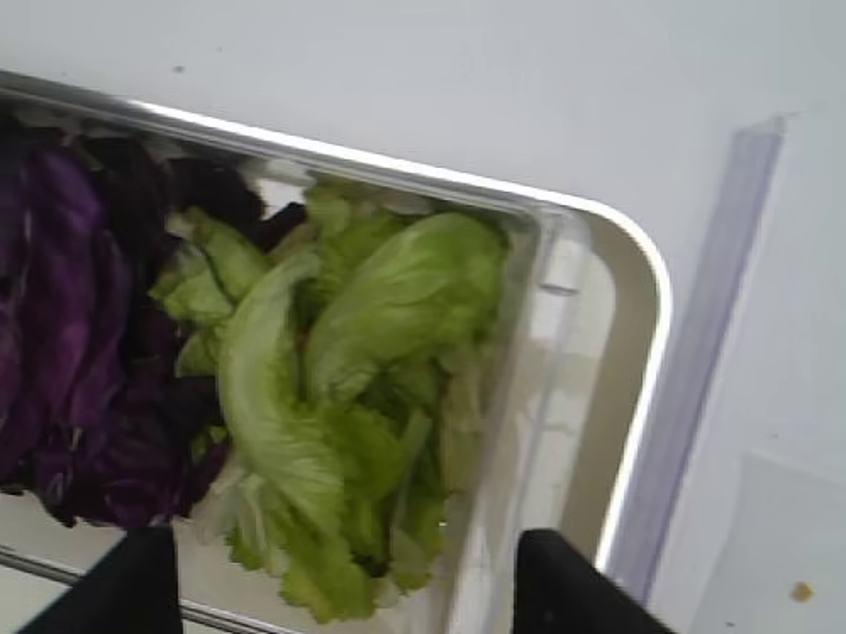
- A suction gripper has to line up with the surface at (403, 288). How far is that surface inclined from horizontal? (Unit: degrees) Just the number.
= 15
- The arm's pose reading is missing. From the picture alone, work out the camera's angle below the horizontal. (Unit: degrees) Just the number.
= 86
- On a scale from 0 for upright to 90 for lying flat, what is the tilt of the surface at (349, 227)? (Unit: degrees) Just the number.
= 47
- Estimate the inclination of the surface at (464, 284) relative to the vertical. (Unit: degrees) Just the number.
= 70
